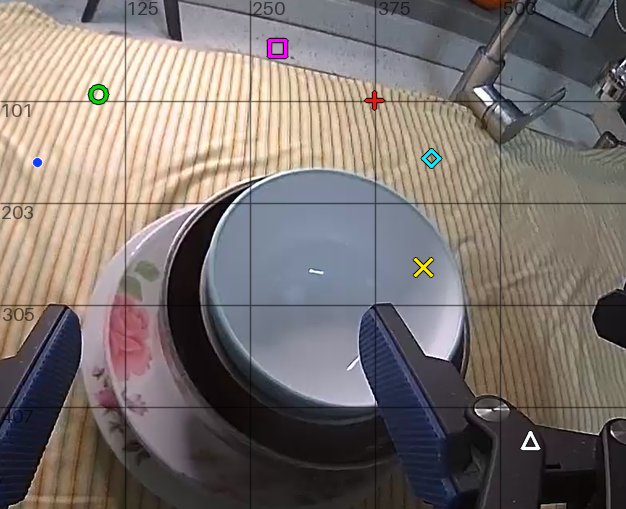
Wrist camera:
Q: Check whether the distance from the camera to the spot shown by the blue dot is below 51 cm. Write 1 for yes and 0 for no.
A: 1
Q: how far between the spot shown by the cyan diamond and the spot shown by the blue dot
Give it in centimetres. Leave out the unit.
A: 34.2
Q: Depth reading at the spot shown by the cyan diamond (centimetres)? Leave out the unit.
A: 45.4
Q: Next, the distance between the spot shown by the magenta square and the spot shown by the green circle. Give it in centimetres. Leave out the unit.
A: 24.6
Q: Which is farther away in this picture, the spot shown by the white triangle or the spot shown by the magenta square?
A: spot shown by the magenta square
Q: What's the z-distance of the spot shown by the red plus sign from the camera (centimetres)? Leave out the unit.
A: 48.2
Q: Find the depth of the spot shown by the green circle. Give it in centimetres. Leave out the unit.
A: 36.5
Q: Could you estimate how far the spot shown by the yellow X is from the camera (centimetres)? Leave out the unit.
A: 21.8
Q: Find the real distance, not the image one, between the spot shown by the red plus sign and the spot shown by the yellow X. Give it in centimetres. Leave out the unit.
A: 30.9
